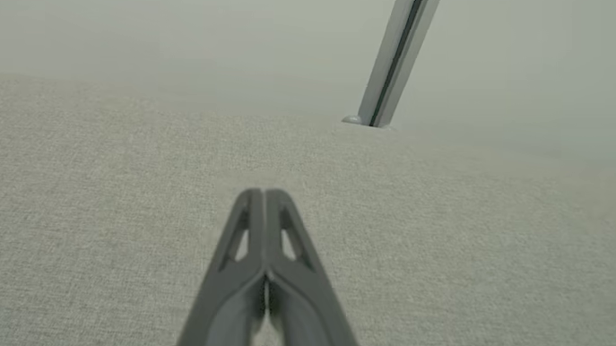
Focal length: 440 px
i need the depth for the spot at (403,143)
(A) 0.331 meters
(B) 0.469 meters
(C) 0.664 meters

B

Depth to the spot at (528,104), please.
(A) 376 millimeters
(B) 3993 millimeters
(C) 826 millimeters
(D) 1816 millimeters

C

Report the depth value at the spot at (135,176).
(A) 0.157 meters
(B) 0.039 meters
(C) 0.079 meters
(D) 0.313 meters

D

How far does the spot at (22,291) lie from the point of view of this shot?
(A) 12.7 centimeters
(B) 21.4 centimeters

B

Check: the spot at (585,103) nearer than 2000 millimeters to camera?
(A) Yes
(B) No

A

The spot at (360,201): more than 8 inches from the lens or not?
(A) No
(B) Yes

B

